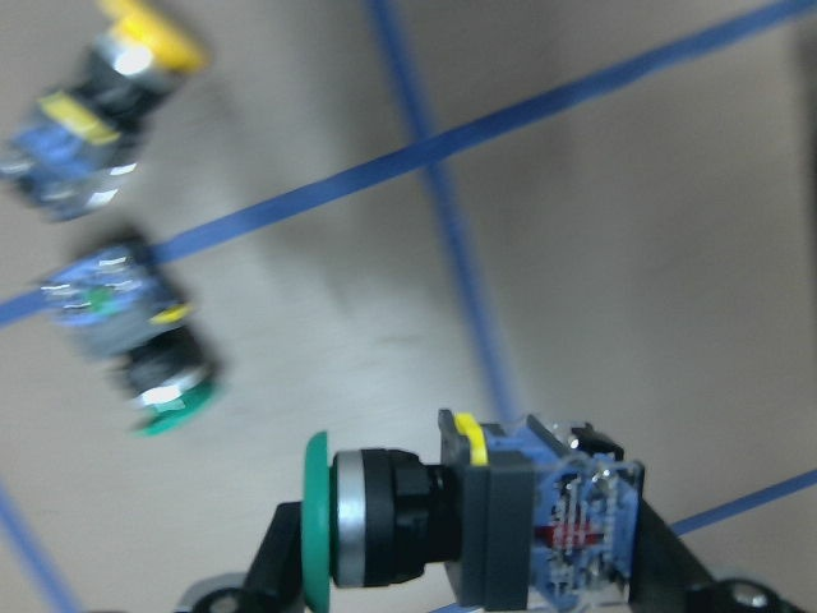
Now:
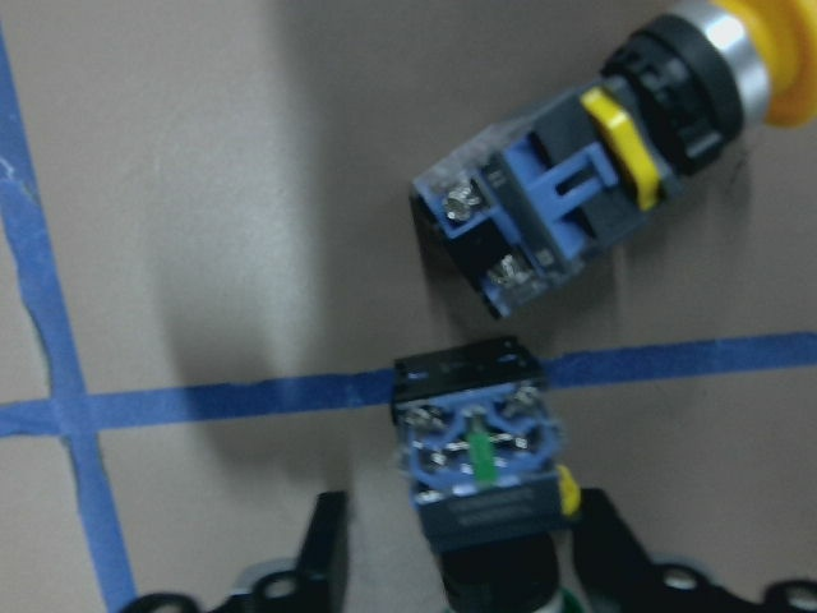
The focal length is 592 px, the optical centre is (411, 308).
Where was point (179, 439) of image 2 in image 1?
out of view
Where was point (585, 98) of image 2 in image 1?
[45, 95]
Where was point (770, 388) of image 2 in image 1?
[304, 223]
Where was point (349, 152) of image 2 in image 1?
out of view
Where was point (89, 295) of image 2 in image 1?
out of view
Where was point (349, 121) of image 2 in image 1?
out of view
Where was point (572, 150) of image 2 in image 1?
[50, 122]
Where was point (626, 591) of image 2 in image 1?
on the gripper
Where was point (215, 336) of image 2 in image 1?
out of view
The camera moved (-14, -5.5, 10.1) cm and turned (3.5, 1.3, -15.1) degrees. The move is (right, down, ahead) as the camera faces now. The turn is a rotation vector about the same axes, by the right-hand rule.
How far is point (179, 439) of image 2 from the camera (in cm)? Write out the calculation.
In image 1: out of view, so can't triangulate
Depth: about 15.5 cm
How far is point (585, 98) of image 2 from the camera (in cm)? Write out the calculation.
In image 1: (45, 95)
Lens distortion: small
Without the rotation = (45, 95) rotated by (-3.5, -1.3, 15.1) degrees = (99, 44)
Shift in x = 99 - 585 = -486 px
Pixels from centre = 99 - 411 = -312 px
Depth = (focal length * move right - pixels from centre * move ahead) / shift = (592 * (-14) - (-312) * 10.1) / (-486) = (-8288 - (-3151.2)) / (-486) = -5136.8 / (-486) = 10.6 cm
